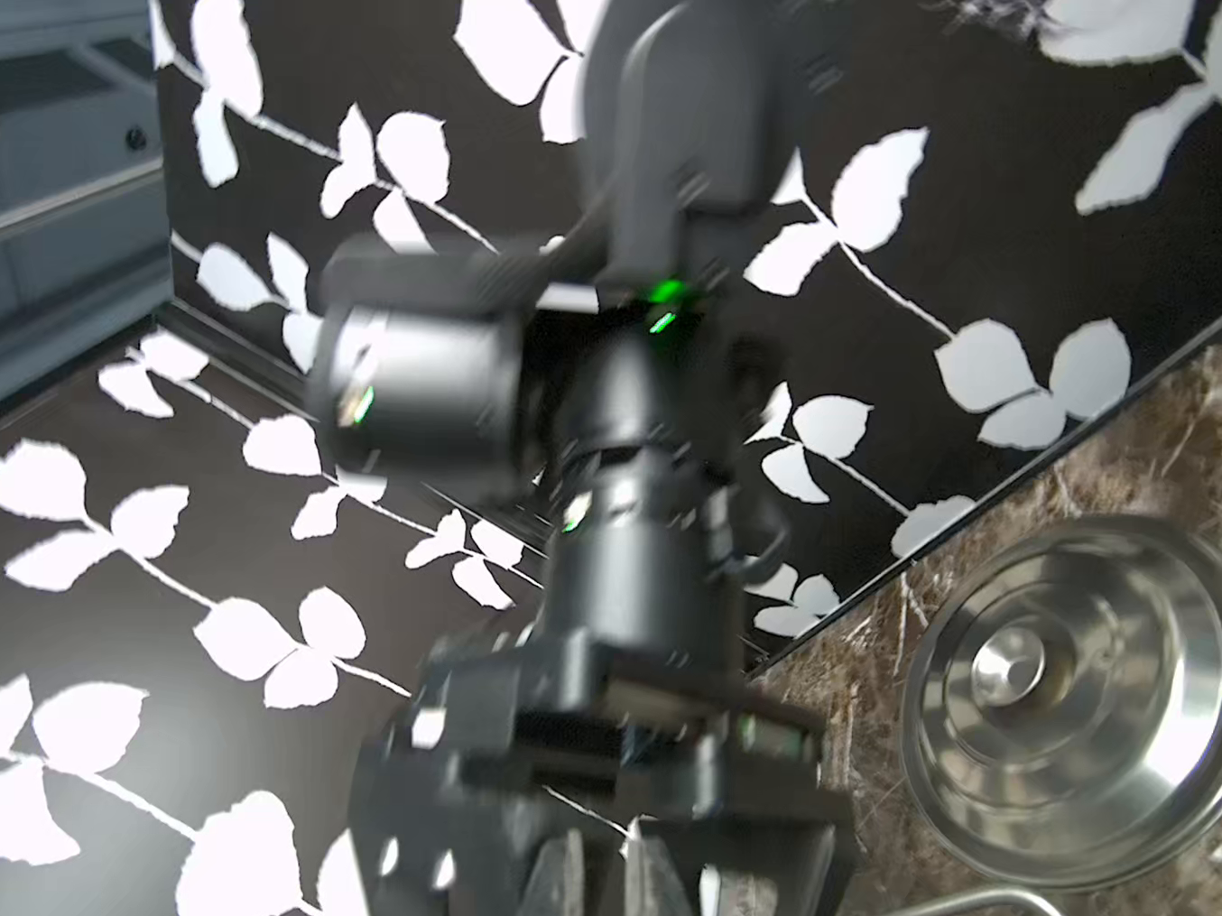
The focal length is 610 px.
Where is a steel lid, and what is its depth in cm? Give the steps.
Location: (1093, 670)
Opposite edges: (1089, 517), (1089, 887)
Size in the image = 887 - 517 = 370 px
Physical size ≈ 24.8 cm
Distance from the camera = focal length * physical size / size in the image = 610 * 24.8 / 370 = 40.9 cm
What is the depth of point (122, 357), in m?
0.778
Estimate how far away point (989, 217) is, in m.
0.512
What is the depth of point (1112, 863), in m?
0.349
